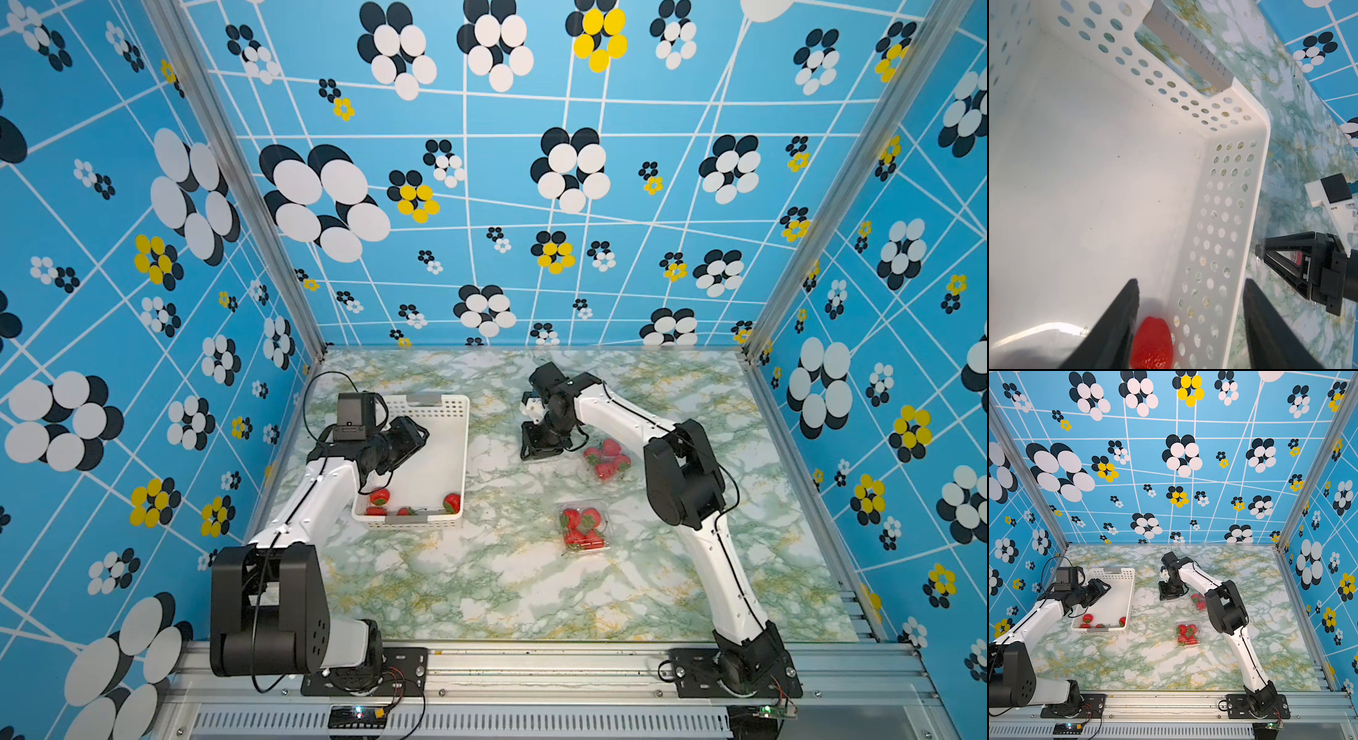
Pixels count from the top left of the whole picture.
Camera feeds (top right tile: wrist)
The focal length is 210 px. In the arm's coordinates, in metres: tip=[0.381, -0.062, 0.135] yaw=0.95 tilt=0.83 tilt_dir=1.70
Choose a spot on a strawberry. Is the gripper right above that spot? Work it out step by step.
Strawberry: pixel (1152, 343)
Spot straight below the gripper: (1102, 238)
Offset right in the picture: about 0.038 m
Offset up in the picture: about -0.089 m
Picture right, in the arm's axes = (cos(yaw), sin(yaw)) = (cos(0.95), sin(0.95)) = (0.582, 0.813)
Picture up, in the arm's axes = (-sin(yaw), cos(yaw)) = (-0.813, 0.582)
Move = offset right * picture right + offset up * picture up = 0.038 * (0.582, 0.813) + (-0.089) * (-0.813, 0.582) = (0.094, -0.021) m
Target = tip + move = (0.381, -0.062) + (0.094, -0.021) = (0.475, -0.083) m
Length of the move = sqrt(0.094^2 + (-0.021)^2) = 0.096 m
Lined up (within 0.02 m)? 0.096 >= 0.02, so no
